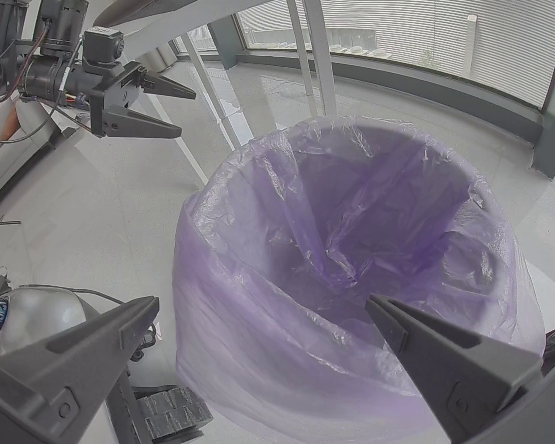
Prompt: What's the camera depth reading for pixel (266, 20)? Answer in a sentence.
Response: I'd estimate 823mm.

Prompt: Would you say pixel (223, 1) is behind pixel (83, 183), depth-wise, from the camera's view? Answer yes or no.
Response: no

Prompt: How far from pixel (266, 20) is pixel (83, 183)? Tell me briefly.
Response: Looks like 1189mm.

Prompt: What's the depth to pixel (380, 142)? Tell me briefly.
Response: Looks like 198mm.

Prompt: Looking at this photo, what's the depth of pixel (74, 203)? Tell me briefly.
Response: 728mm or so.

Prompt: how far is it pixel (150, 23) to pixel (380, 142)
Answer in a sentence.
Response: They're about 364mm apart.

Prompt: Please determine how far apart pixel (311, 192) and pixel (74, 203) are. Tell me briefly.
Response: About 1014mm apart.

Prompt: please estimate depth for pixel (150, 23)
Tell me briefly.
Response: About 224mm.

